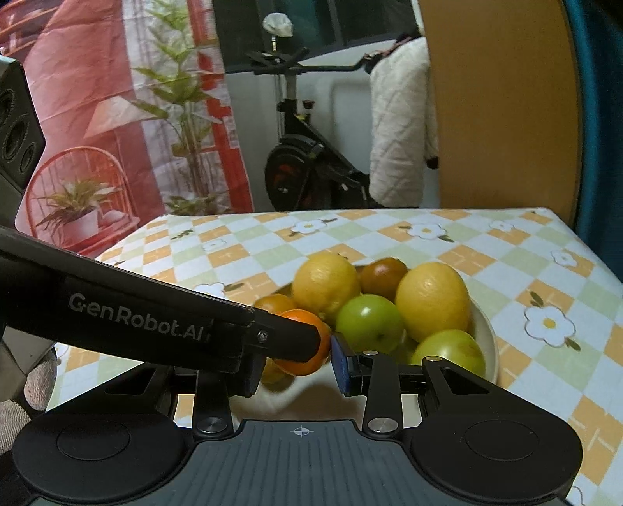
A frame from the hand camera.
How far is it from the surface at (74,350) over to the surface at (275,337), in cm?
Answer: ~31.8cm.
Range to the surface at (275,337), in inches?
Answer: ~4.2in.
